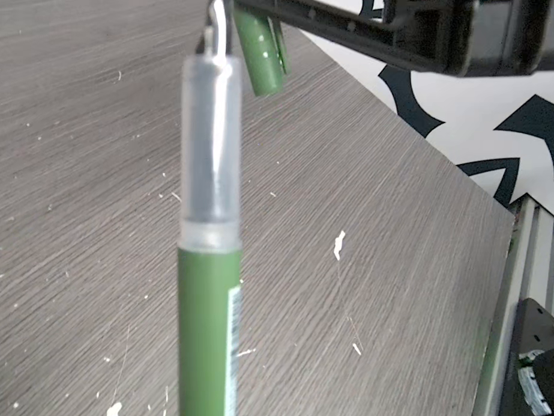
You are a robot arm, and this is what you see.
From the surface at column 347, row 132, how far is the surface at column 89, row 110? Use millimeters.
About 299 mm apart.
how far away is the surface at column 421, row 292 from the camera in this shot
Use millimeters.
Its depth is about 396 mm.
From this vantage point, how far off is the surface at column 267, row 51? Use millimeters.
Roughly 166 mm from the viewpoint.
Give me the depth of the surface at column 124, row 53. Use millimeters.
About 378 mm from the camera.
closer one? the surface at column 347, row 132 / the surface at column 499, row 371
the surface at column 499, row 371
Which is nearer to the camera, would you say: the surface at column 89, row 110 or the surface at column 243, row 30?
That's the surface at column 243, row 30.
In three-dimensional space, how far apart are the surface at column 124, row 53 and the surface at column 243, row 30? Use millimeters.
My estimate is 265 mm.
